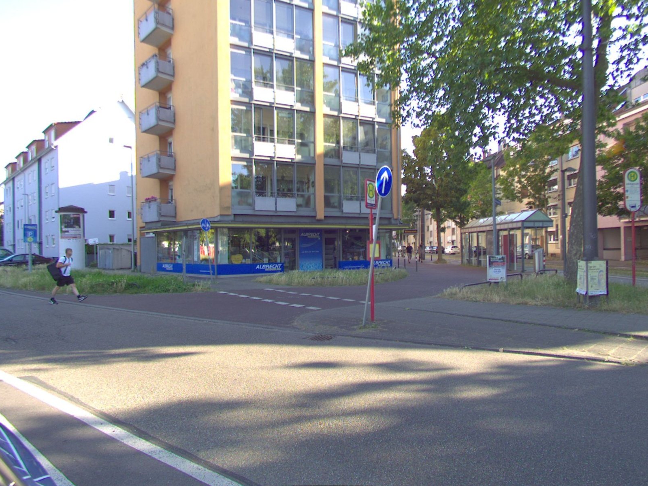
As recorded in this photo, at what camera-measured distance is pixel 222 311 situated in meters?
10.9

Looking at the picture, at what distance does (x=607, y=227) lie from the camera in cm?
3576

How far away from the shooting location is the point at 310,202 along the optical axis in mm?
22583

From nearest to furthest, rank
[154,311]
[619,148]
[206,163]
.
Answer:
[154,311] < [206,163] < [619,148]

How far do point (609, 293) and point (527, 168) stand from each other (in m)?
34.1

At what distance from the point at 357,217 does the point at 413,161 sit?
493 inches

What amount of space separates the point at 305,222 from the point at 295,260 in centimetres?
515

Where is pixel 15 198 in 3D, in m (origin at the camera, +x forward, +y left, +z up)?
(60.48, 45.74, 6.41)

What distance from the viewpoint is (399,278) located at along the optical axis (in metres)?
19.7

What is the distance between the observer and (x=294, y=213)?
2144 cm

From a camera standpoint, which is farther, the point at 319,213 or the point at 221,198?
the point at 319,213

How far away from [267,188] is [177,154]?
6211mm

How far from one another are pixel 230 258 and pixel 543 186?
33.8 meters

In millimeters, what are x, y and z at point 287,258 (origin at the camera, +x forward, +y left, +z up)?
(26166, 2343, -964)

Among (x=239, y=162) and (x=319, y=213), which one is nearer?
(x=239, y=162)

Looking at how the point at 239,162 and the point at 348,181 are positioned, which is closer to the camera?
the point at 239,162

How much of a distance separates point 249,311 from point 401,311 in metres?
4.05

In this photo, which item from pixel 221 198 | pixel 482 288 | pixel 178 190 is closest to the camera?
pixel 482 288

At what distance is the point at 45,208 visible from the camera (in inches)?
1855

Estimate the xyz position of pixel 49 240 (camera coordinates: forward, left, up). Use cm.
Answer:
(4583, 3087, 24)

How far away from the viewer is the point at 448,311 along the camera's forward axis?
10114mm

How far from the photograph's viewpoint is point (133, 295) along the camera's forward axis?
14.5 m

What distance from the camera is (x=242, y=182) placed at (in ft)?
72.8
